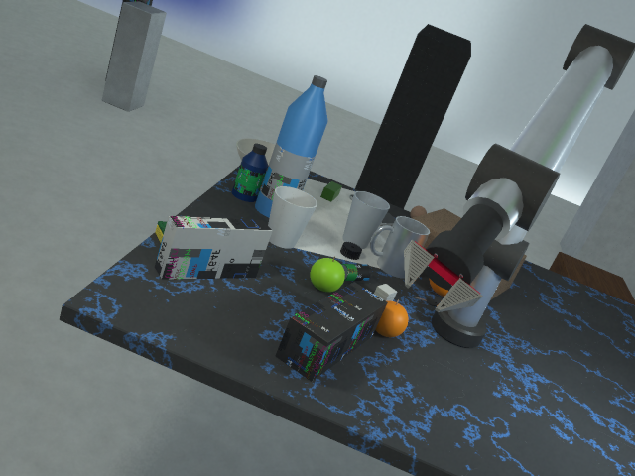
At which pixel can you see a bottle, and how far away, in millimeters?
(296, 144), 1361 millimeters

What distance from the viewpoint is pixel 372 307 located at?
107.7 centimetres

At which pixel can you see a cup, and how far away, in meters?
[364, 218], 1.412 meters

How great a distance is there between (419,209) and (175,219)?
81.1 cm

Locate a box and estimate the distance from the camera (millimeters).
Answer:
(329,330), 971 millimeters

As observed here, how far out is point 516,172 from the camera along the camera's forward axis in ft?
2.52

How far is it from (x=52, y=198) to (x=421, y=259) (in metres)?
2.40

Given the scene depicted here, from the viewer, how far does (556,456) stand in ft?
3.34

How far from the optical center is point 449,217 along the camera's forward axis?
156.3cm

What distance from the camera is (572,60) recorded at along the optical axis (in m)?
1.04

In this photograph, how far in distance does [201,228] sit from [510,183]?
509mm

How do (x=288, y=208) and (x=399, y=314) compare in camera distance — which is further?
(x=288, y=208)

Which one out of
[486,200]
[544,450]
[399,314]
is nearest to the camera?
[486,200]

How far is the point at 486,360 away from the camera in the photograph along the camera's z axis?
1.21 meters

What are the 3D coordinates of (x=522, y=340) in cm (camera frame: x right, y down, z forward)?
(41.2, 20.7, 133.0)

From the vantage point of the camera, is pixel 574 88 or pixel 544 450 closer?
pixel 574 88

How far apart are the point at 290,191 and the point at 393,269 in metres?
0.27

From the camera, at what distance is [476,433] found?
1.00 metres

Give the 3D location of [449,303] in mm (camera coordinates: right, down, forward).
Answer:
(135, 67, 676)

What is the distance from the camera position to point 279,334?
1053mm
